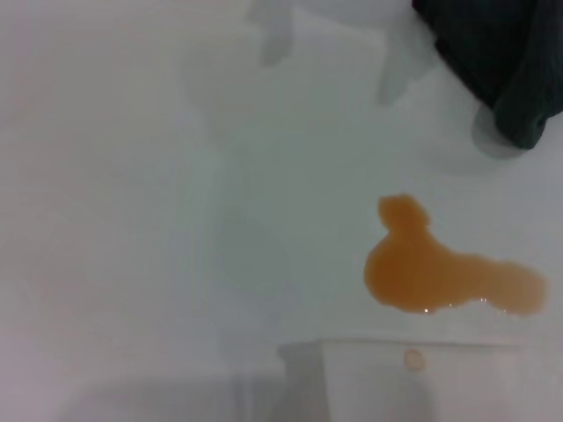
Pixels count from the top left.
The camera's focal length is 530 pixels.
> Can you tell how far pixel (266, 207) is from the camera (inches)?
About 9.6 in
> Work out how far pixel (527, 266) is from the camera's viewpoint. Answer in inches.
About 9.1 in
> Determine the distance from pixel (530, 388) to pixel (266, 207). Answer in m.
About 0.130 m
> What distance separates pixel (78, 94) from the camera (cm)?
About 27.2 cm
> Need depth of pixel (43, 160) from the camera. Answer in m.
About 0.256 m
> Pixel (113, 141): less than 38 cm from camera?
Yes
